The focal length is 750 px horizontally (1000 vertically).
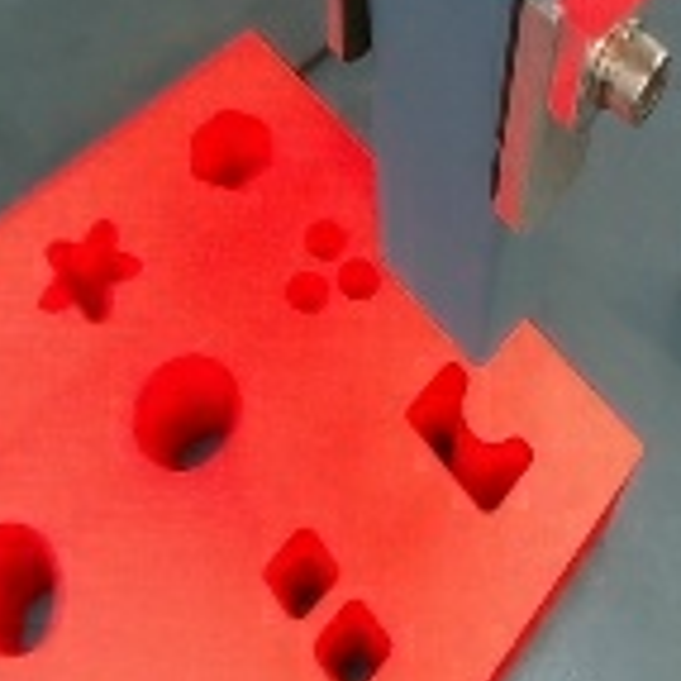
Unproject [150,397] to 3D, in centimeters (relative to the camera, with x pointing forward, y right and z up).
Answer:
(28.7, -7.0, -1.5)

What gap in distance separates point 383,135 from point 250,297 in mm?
137

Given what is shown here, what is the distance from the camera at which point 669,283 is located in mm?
351

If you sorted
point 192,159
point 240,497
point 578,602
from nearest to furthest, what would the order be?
point 240,497 < point 578,602 < point 192,159

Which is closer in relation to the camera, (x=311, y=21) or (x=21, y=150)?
(x=21, y=150)

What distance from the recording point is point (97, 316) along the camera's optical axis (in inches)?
12.94

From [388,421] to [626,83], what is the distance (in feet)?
0.576

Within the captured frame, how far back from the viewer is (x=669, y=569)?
0.298 meters

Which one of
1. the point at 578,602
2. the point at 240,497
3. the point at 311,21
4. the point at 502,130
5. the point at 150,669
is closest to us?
the point at 502,130

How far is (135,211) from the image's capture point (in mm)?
316

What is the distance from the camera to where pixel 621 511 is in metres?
0.308

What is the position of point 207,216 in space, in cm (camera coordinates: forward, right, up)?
(31.3, -5.5, 3.9)

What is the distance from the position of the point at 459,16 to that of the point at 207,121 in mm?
223

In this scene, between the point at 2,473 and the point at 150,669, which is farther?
the point at 2,473

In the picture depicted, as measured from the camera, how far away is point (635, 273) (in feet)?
1.162

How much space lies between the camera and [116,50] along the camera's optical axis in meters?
0.360

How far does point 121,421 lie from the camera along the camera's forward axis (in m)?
0.277

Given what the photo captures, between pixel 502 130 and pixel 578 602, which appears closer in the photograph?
pixel 502 130

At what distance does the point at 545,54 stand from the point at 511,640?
0.167 meters

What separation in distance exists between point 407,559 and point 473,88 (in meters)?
0.147

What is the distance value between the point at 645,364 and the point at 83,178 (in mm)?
257

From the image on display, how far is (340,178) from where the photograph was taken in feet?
1.047

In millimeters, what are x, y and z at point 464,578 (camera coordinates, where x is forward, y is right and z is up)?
(249, 41, -58)
